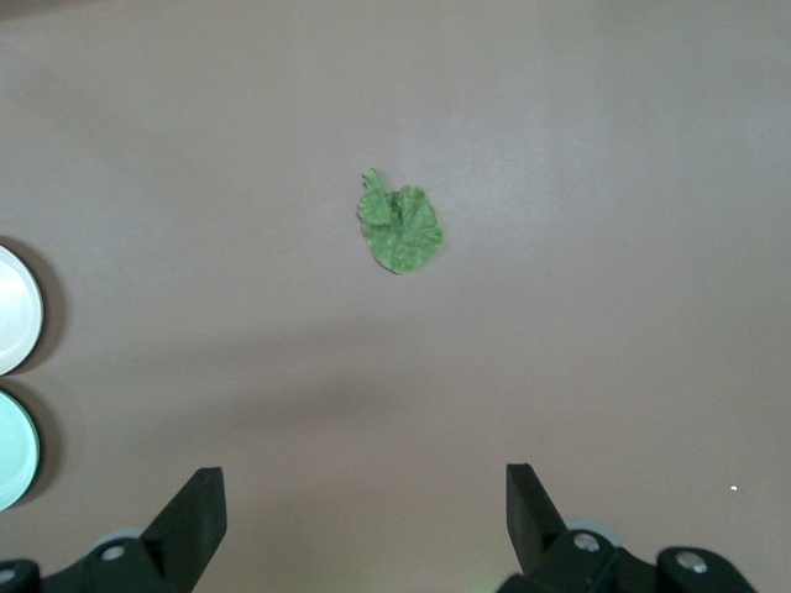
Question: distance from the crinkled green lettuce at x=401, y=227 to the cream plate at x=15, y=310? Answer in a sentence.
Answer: Measured point to point, the crinkled green lettuce and the cream plate are 53.7 cm apart.

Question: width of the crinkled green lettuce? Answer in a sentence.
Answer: To grasp the crinkled green lettuce, the gripper must open about 10.0 cm.

